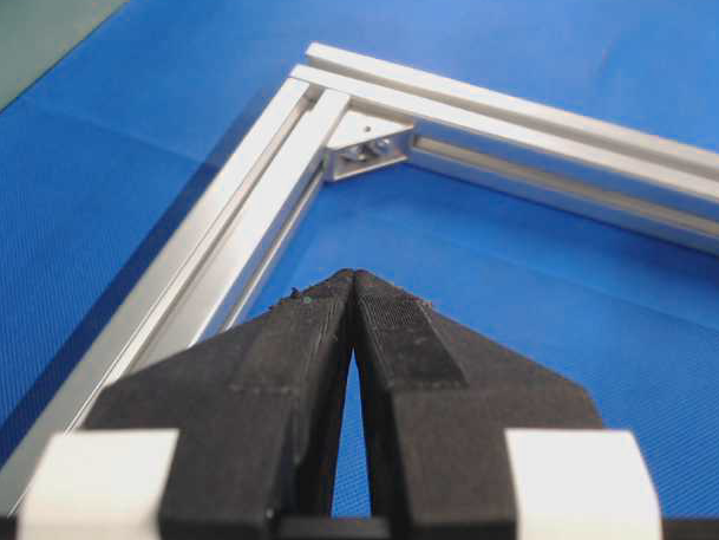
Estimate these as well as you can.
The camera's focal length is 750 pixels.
Operator: How far do you reckon the corner bracket seen at (370, 150) is from the spot at (614, 254)?
Robot: 104 mm.
Operator: How far do you reckon the spot at (138, 268) is from the spot at (645, 292)?
Robot: 187 mm.
Operator: How far do you reckon the spot at (61, 371) is from the spot at (381, 111)?
Robot: 155 mm.
